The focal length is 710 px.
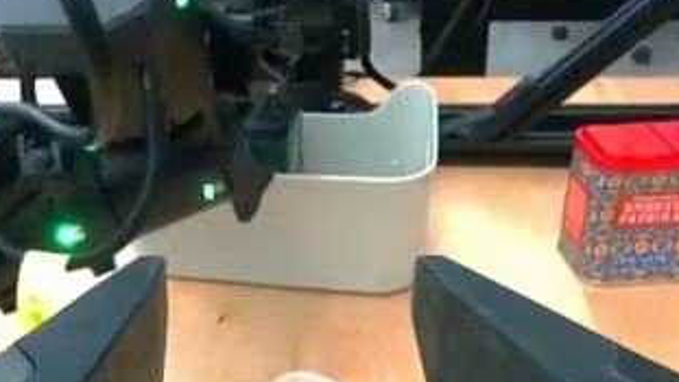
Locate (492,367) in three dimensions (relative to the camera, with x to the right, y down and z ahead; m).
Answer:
(0.017, 0.020, 0.085)

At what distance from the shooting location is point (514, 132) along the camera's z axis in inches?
21.85

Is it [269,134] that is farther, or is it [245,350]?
[269,134]

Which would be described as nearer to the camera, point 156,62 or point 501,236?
point 156,62

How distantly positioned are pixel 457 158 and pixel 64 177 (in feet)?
1.20

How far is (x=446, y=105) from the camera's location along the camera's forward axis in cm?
60.8

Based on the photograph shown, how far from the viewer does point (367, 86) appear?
652mm

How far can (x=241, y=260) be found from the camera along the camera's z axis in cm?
41.8

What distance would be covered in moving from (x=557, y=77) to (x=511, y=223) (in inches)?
4.55

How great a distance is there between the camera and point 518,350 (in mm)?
78

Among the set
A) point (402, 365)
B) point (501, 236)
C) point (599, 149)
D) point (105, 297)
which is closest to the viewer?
point (105, 297)

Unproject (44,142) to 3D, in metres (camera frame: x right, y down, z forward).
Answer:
(-0.108, -0.018, 0.247)

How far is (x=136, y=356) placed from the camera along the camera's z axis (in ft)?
0.27

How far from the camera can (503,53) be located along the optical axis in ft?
2.77

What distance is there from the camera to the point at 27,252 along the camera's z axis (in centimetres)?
24.9

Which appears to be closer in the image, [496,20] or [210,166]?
[210,166]

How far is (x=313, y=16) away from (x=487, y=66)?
1.309 ft

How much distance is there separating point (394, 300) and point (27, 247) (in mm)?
227

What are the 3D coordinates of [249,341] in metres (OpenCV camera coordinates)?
(-0.050, 0.082, 0.388)

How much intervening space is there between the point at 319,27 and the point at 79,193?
0.29 meters

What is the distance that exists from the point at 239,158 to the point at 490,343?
214mm

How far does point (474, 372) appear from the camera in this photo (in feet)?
0.29

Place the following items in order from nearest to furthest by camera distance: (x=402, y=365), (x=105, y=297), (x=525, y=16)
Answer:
(x=105, y=297) → (x=402, y=365) → (x=525, y=16)
